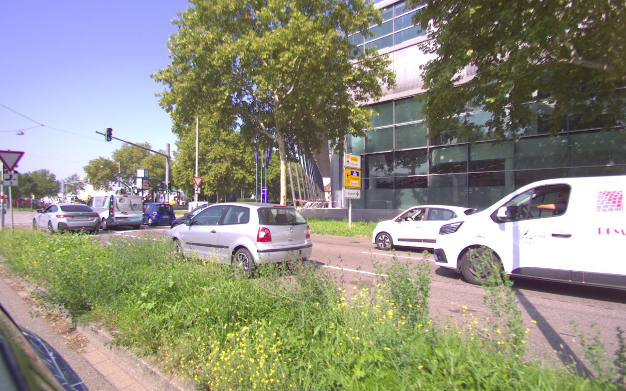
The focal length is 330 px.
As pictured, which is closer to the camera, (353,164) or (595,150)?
(353,164)

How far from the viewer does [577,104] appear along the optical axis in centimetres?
1356

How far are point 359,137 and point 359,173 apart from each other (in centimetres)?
233

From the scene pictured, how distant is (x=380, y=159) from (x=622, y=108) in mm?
18264

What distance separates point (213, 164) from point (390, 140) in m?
32.5

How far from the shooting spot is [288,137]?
23.7 meters

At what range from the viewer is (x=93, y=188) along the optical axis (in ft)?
260

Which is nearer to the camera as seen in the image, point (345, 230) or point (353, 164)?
point (345, 230)

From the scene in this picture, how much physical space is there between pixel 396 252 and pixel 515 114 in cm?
953

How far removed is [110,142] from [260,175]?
34292 millimetres

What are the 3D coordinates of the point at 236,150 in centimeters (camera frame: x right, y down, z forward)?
(-1148, -676, 5180)

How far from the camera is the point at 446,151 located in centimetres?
3034

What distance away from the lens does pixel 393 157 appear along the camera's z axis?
24.8 m

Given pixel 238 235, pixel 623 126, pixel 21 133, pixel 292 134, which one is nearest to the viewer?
pixel 238 235

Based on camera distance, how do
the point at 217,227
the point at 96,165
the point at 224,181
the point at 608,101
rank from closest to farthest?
the point at 217,227
the point at 608,101
the point at 224,181
the point at 96,165

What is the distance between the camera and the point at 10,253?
7.49 m

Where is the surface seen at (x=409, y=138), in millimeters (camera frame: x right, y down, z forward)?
(9231, -4972, 29653)

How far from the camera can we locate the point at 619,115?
14.3 meters

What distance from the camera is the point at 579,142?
22.6m

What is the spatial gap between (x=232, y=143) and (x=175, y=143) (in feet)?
29.8

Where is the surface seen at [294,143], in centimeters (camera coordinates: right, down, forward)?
(-100, -366, 2408)

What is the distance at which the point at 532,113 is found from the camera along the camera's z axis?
14358 millimetres

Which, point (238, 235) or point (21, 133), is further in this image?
point (21, 133)
